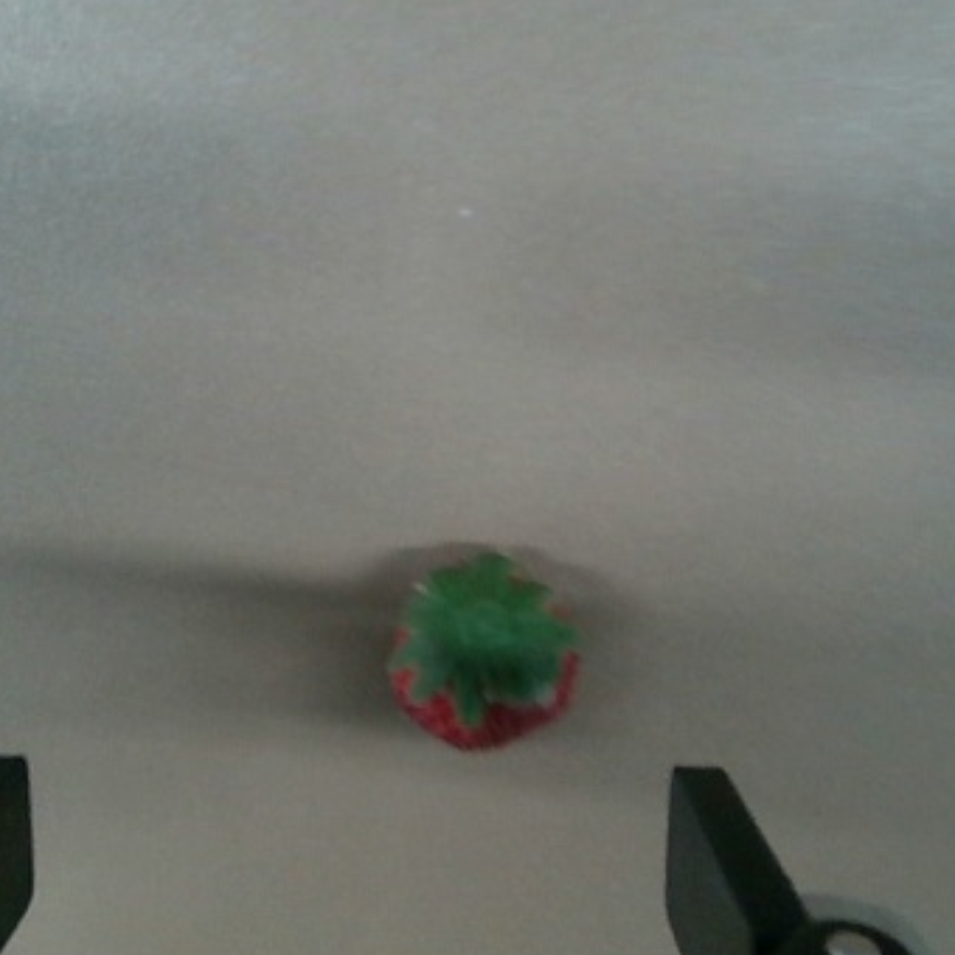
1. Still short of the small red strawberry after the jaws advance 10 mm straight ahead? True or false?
True.
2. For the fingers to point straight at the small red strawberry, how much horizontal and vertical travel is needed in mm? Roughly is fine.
Right by 21 mm, up by 17 mm.
